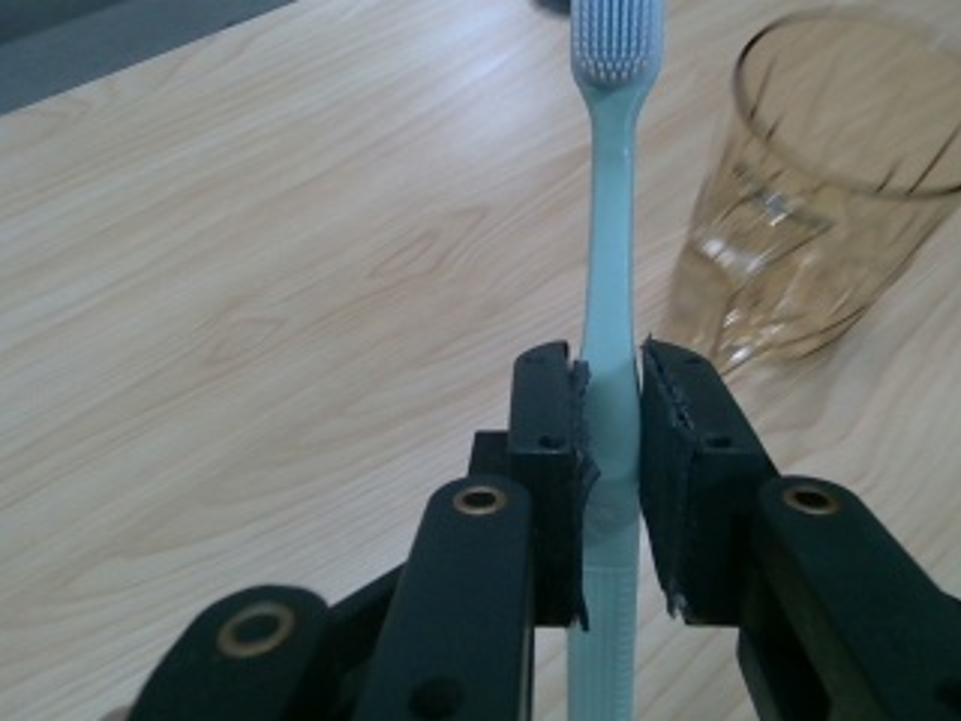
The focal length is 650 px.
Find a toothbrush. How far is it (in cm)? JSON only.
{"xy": [623, 79], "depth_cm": 9.7}
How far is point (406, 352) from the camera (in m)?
0.255
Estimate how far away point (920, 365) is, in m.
0.258
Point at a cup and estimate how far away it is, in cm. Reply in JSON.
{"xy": [866, 142], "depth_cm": 22.6}
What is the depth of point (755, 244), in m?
0.189
